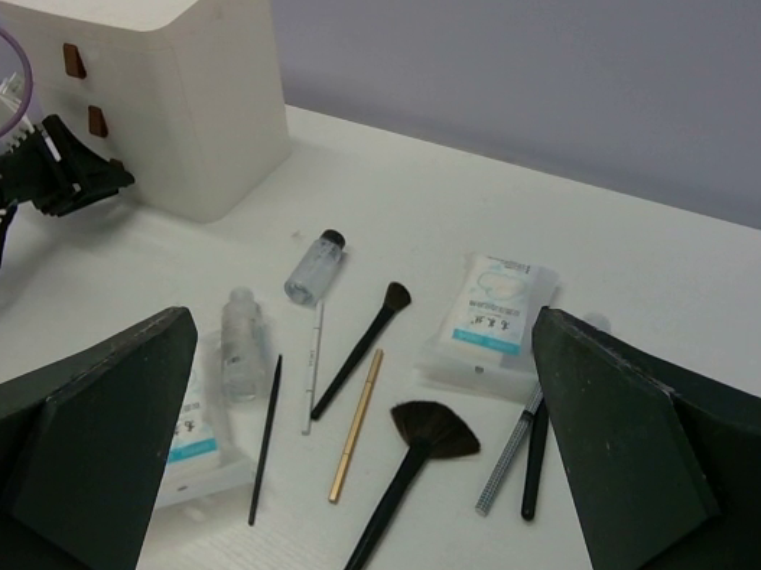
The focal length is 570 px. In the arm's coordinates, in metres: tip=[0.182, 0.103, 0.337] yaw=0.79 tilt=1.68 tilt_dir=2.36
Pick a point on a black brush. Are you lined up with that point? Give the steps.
Black brush: at (433, 433)
Spot straight below the gripper: below the picture
Gap right in the picture ≈ 0.045 m
Gap up in the picture ≈ 0.146 m
Picture right, in the arm's axes = (cos(yaw), sin(yaw)) = (cos(0.79), sin(0.79)) = (0.704, 0.710)
Picture up, in the arm's axes = (-sin(yaw), cos(yaw)) = (-0.710, 0.704)
Move = gap right × picture right + gap up × picture up = 0.045 × (0.704, 0.710) + 0.146 × (-0.710, 0.704) = (-0.072, 0.135) m
Goal = tip + move = (0.182, 0.103) + (-0.072, 0.135) = (0.110, 0.238) m
Distance to move = √((-0.072)² + 0.135²) = 0.153 m
Lined up (within 0.02 m)? 0.153 ≥ 0.02, so no
